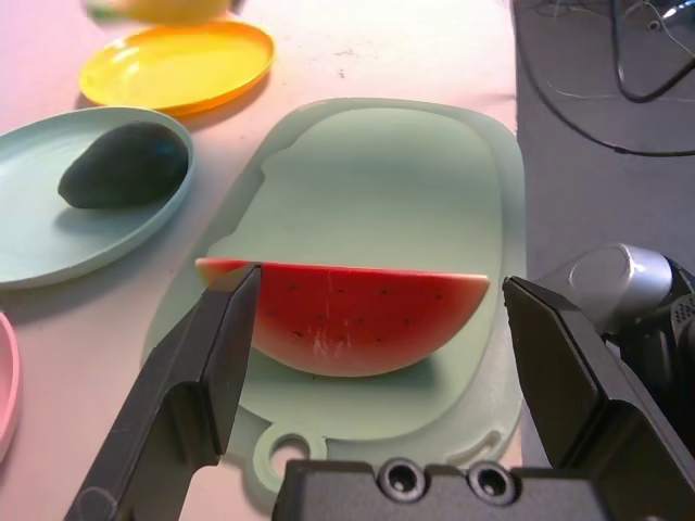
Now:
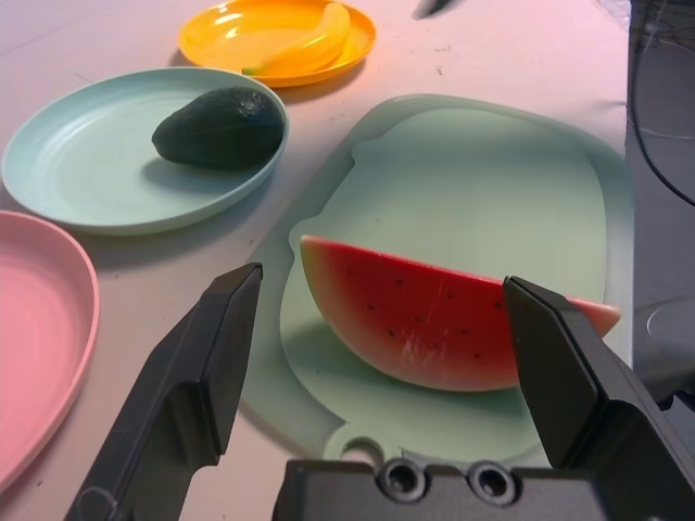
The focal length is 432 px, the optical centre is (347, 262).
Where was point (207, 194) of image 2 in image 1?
[119, 232]
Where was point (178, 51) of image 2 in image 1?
[81, 93]
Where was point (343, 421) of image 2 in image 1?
[269, 423]
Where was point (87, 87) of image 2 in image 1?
out of view
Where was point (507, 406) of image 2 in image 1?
[416, 380]
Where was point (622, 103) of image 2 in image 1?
[510, 81]
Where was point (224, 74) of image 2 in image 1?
[127, 110]
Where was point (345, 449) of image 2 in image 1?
[275, 448]
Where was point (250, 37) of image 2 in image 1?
[151, 69]
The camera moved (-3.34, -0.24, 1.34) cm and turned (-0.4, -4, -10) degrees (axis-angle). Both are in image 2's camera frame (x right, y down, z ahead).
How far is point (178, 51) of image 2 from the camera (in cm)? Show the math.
Match in image 1: (81, 93)
Lens distortion: small
Corrected for the turn = (81, 93) rotated by (0.4, 4, 10) degrees = (152, 56)
Disparity in x = 152 − 178 = -26 px
Pixels from centre = 152 − 347 = -195 px
Depth = (focal length × move right − pixels from centre × move ahead) ÷ disparity = (432 × (-3.34) − (-195) × 1.34) ÷ (-26) = (-1442.88 − (-261.3)) ÷ (-26) = -1181.58 ÷ (-26) = 45.4 cm
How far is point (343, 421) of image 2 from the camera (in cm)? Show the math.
Match in image 1: (269, 423)
Lens distortion: small
Corrected for the turn = (269, 423) rotated by (0.4, 4, 10) degrees = (274, 405)
Disparity in x = 274 − 343 = -69 px
Pixels from centre = 274 − 347 = -73 px
Depth = (focal length × move right − pixels from centre × move ahead) ÷ disparity = (432 × (-3.34) − (-73) × 1.34) ÷ (-69) = (-1442.88 − (-97.82)) ÷ (-69) = -1345.06 ÷ (-69) = 19.5 cm
